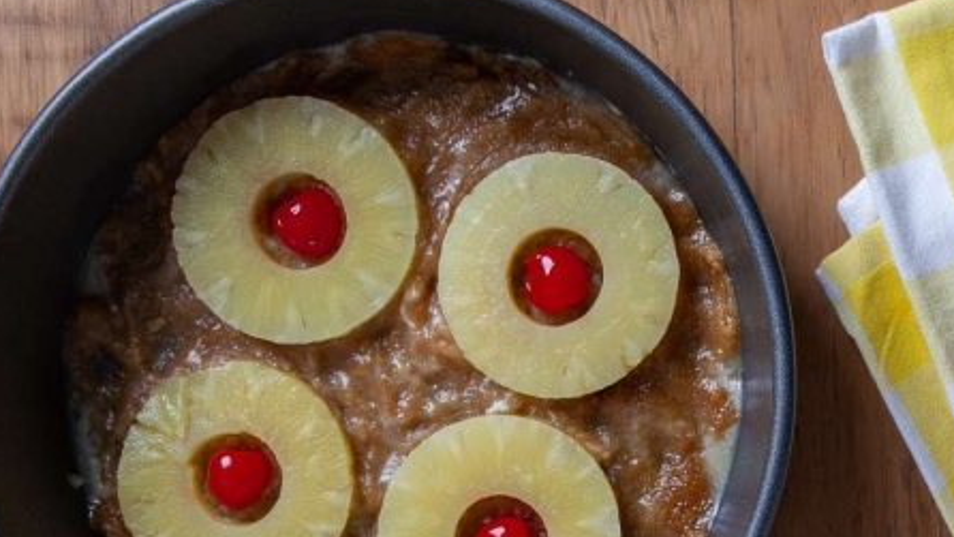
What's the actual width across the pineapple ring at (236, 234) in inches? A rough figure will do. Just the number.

3

